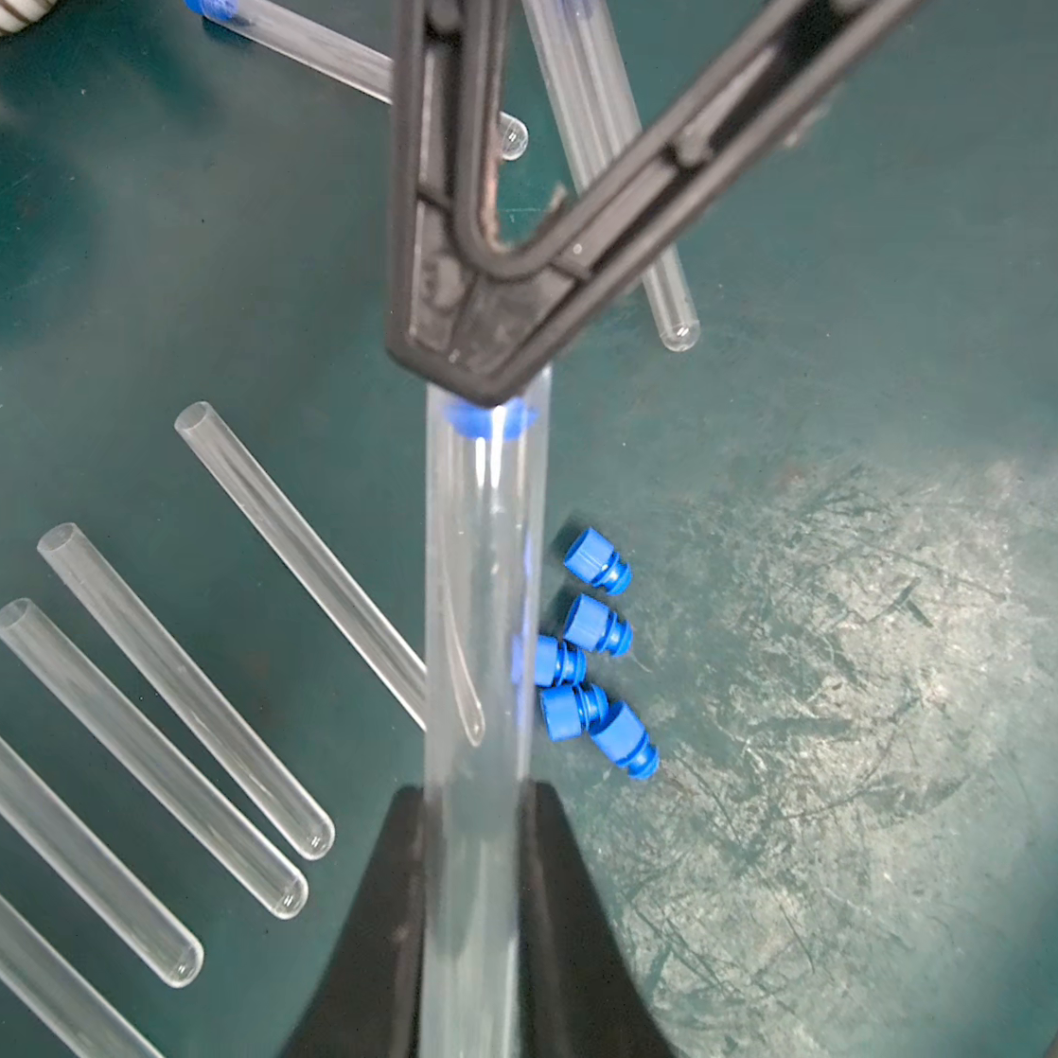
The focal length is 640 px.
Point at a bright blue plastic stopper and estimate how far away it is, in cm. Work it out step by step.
Pixel: (624, 740)
Endpoints: (606, 721), (656, 770)
Apparent span = √((656 − 606)² + (770 − 721)²) = 70 px
True span ≈ 2.3 cm
Depth = focal length × true span / apparent span = 640 × 2.3 / 70 = 21.0 cm
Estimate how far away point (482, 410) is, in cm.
6.8
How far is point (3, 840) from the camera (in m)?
0.233
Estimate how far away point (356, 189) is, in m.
0.250
